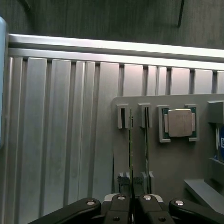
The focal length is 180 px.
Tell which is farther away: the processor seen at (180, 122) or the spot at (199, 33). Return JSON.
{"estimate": "spot at (199, 33)"}
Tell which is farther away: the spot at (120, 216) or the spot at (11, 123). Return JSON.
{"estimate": "spot at (11, 123)"}
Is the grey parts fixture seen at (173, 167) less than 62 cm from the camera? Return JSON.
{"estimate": true}
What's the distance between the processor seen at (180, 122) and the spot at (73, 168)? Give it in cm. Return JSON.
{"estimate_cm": 18.8}
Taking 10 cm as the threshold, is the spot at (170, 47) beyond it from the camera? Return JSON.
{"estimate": true}
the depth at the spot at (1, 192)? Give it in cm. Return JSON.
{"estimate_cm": 30.8}
